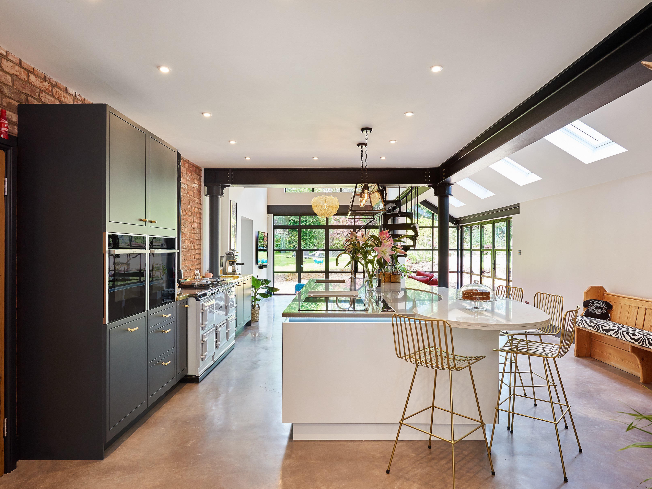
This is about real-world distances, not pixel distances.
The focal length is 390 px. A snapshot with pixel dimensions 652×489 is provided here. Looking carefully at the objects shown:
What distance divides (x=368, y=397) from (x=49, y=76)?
3.35m

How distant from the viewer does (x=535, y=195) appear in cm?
628

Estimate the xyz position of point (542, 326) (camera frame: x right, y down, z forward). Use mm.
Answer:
(1310, 497, 2348)

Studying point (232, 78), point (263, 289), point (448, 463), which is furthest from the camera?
point (263, 289)

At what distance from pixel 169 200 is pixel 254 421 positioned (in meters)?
2.05

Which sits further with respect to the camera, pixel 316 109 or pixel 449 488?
pixel 316 109

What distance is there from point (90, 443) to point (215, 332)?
1.96 meters

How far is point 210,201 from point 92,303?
3755mm

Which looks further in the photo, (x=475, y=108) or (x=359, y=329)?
(x=475, y=108)

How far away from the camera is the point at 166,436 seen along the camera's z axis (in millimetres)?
2898

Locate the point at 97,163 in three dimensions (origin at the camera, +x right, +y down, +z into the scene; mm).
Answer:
(-1477, -525, 2573)

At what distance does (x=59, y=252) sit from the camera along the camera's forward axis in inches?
101

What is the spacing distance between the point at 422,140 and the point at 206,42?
2773mm

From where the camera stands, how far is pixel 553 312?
10.4 ft

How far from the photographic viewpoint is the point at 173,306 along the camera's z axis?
3.63 meters

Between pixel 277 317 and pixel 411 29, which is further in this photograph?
pixel 277 317

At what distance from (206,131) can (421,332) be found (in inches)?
128

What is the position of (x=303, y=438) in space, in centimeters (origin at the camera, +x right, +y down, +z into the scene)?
(-16, 139, 283)

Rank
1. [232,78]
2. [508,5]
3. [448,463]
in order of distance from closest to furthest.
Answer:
[508,5] → [448,463] → [232,78]

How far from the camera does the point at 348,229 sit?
11.5 m

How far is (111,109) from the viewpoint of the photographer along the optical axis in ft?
8.76

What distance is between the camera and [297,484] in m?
2.31

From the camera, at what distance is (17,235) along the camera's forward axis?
256 centimetres
